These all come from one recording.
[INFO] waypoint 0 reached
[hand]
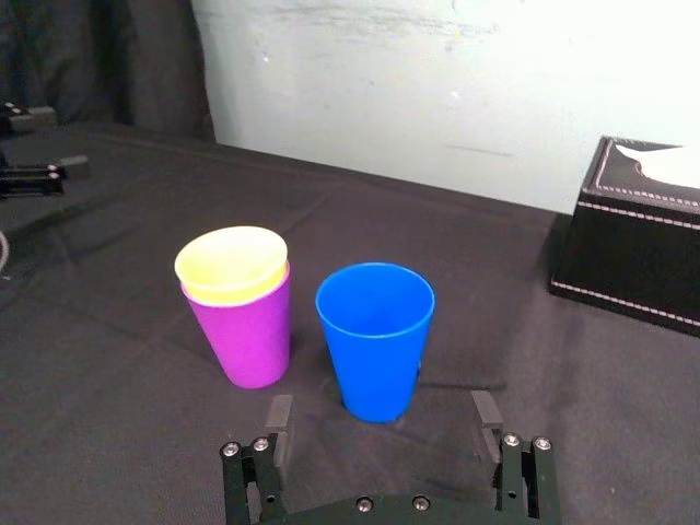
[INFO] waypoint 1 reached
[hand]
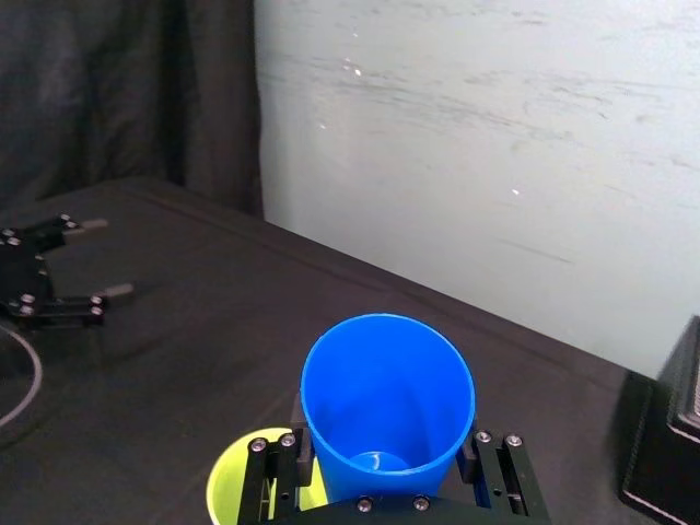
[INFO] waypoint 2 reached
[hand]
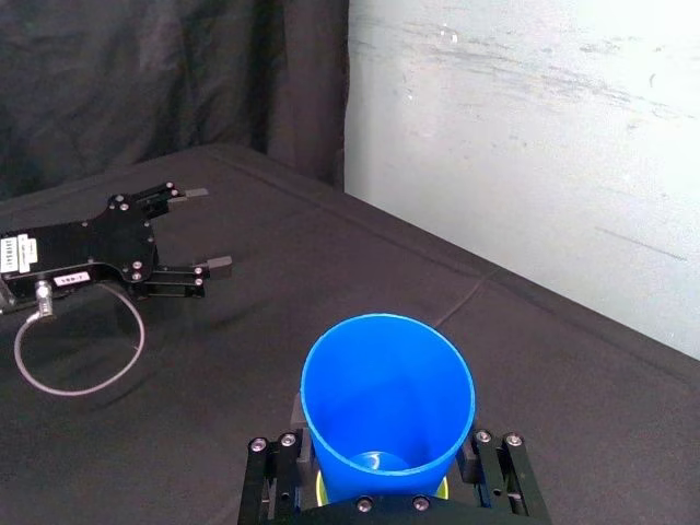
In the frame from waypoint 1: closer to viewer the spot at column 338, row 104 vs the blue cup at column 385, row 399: The blue cup at column 385, row 399
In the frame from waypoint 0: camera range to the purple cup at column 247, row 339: 252 mm
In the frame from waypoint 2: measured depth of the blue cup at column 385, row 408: 186 mm
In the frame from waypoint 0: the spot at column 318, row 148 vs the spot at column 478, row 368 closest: The spot at column 478, row 368
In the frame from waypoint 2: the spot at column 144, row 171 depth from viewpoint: 714 mm
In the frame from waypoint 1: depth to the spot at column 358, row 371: 178 mm
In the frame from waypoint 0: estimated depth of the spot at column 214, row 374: 299 mm
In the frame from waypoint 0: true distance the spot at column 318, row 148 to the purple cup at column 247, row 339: 729 mm
